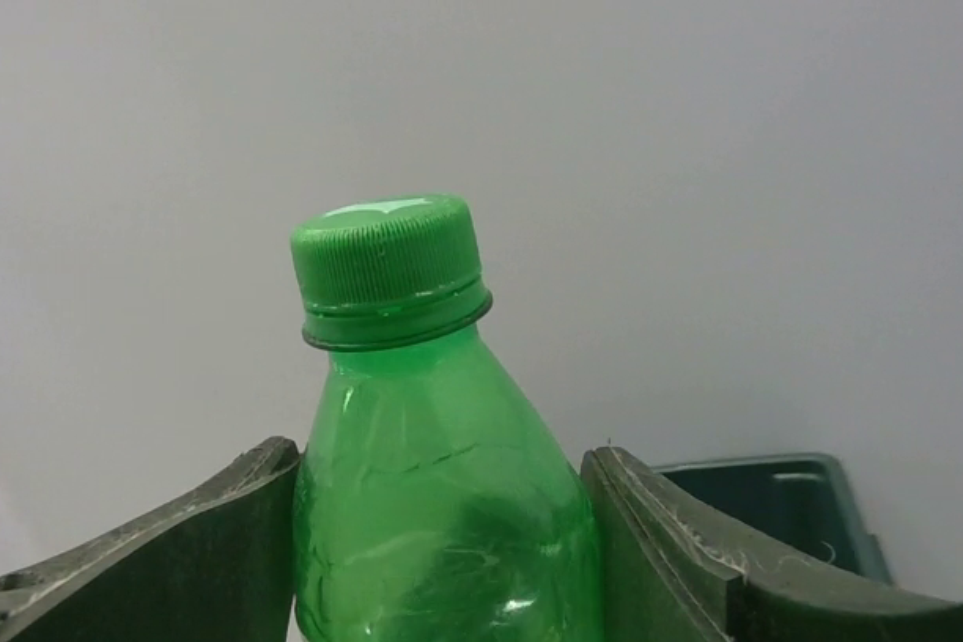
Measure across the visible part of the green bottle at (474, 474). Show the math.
True span ≈ 4.7 cm
Edge pixels: (298, 485), (573, 469)
Span in pixels = √((573 − 298)² + (485 − 469)²) = 275 px
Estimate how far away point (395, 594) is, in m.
0.106
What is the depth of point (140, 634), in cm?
7.0
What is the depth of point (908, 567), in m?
0.557
